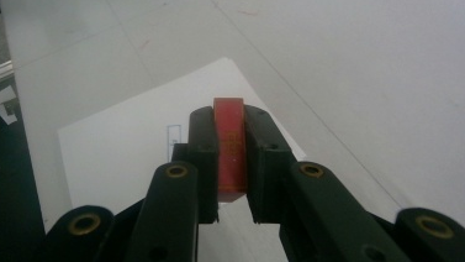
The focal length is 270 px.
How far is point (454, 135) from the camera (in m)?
0.180
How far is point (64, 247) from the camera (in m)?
0.051
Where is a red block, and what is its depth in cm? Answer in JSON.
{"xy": [228, 147], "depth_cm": 9.3}
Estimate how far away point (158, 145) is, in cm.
19.4
